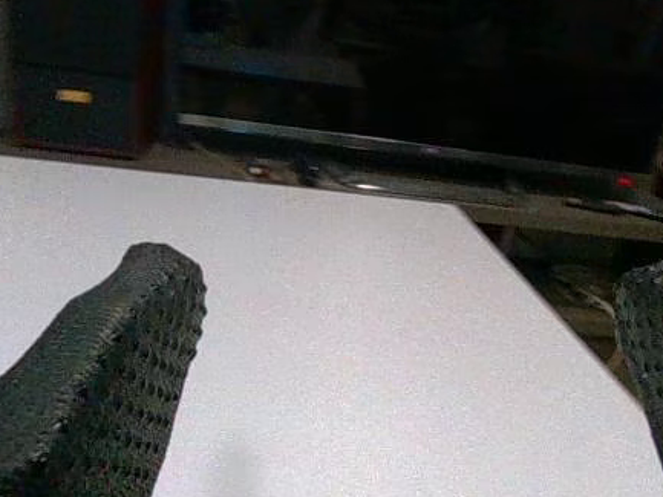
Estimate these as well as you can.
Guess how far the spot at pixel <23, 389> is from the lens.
about 6.4 centimeters

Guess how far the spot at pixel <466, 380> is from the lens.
about 42.1 centimeters

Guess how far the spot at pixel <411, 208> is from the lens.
about 80.5 centimeters

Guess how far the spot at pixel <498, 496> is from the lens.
about 31.8 centimeters

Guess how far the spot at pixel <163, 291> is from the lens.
about 8.3 centimeters

